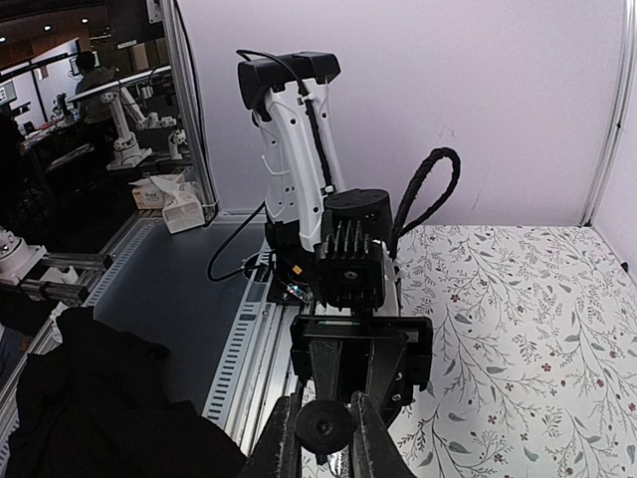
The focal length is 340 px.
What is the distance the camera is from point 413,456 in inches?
13.93

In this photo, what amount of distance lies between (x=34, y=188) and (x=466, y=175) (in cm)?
349.0

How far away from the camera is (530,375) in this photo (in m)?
0.417

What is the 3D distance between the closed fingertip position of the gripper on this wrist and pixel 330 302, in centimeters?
11.0

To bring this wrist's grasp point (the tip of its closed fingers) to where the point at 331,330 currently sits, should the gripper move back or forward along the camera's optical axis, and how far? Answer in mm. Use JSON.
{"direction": "forward", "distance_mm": 128}

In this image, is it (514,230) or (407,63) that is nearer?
(407,63)

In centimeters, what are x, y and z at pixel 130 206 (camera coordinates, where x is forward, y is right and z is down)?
(258.9, -161.6, -26.1)

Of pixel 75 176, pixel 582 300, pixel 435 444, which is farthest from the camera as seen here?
pixel 75 176

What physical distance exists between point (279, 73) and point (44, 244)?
308.8 centimetres

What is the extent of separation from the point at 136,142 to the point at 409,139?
107.5 centimetres

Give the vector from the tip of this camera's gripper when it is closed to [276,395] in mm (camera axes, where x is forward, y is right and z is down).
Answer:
(348, -63, 171)

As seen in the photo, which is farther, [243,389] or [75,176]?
[75,176]

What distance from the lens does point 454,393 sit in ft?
1.372

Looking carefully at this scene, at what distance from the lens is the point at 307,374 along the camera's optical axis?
0.239m

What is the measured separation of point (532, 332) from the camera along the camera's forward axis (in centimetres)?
48.1

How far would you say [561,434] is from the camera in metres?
0.330

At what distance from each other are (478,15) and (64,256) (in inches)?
44.83

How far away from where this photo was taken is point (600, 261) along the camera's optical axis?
0.590 m

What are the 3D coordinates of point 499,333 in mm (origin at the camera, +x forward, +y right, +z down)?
(492, 297, 158)

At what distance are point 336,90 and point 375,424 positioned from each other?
0.687 metres

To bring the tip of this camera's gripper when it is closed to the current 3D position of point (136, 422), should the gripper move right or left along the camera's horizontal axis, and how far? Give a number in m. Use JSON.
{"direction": "left", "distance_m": 0.228}

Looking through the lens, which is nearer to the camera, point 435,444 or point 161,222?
point 435,444

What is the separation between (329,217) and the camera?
26.7 cm

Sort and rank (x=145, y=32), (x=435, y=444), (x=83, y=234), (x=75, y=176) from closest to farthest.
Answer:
(x=435, y=444), (x=145, y=32), (x=83, y=234), (x=75, y=176)

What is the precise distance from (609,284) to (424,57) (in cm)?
61.9

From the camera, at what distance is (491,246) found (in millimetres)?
672

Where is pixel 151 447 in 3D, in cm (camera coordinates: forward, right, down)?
(31.5, -20.0, 25.0)
